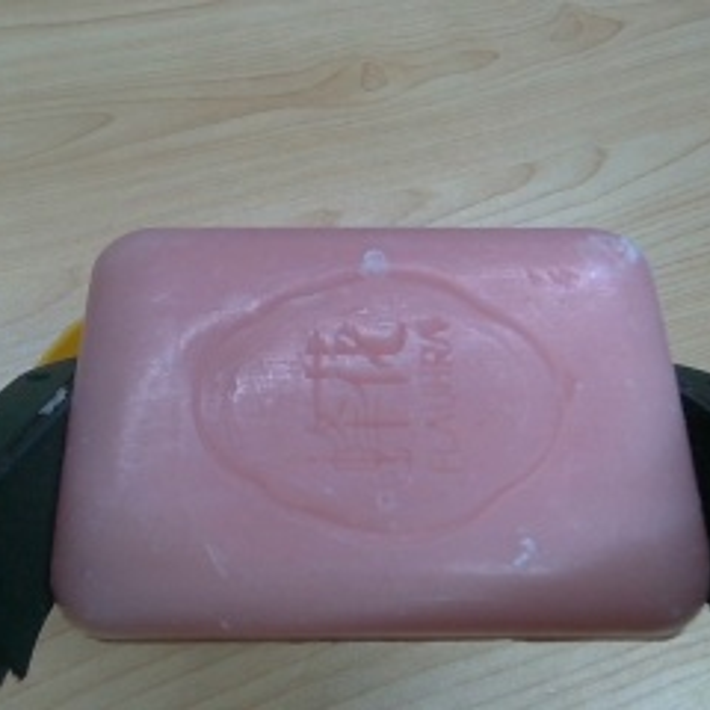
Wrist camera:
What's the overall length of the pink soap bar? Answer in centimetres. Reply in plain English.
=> The length of the pink soap bar is about 7.6 centimeters.
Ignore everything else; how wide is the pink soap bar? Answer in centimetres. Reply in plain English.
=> Side to side, the width of the pink soap bar is about 5.0 centimeters.
